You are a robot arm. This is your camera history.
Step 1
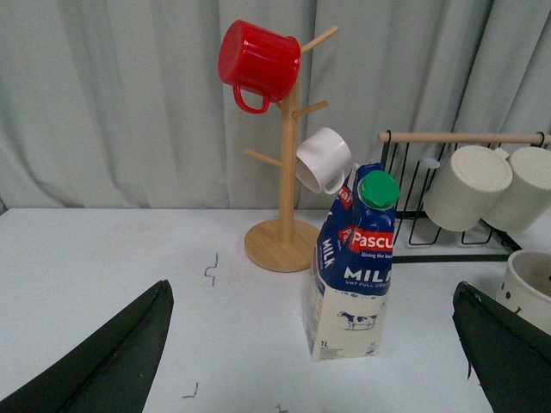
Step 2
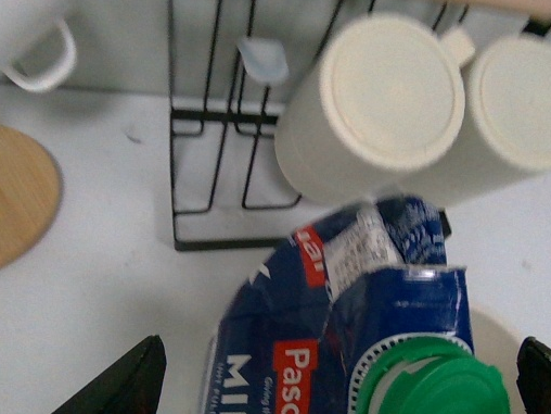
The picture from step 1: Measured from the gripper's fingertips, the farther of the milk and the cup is the cup.
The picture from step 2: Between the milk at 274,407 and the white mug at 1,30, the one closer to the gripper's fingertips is the milk.
